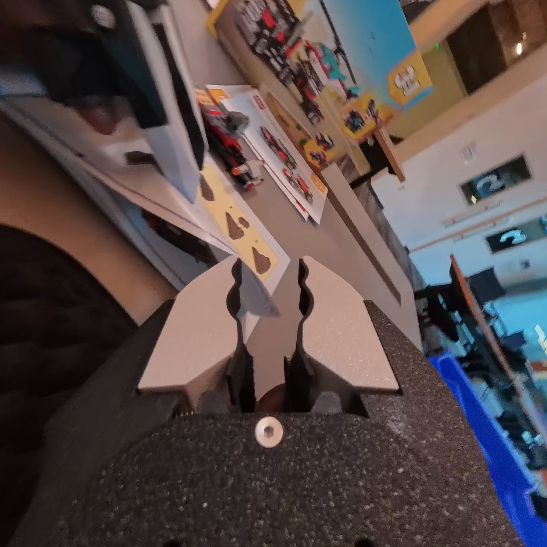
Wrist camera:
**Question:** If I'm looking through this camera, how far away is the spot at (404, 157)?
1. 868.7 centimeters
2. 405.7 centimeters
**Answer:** 2

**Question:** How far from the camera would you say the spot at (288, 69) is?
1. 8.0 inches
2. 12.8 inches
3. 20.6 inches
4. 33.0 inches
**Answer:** 2

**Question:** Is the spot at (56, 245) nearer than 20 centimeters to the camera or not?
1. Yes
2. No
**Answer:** 1

